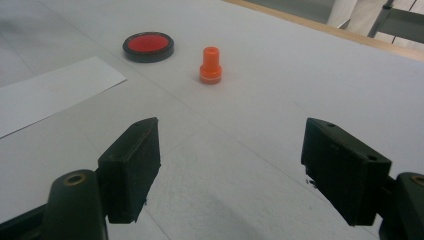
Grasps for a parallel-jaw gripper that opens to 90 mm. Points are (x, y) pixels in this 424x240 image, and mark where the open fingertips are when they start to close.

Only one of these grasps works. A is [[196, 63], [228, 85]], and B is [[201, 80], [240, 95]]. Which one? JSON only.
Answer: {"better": "A", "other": "slips"}

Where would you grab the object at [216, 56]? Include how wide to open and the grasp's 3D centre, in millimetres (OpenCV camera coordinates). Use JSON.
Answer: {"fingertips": [[190, 73], [230, 74]], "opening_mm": 47, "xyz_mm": [-1, -53, 253]}

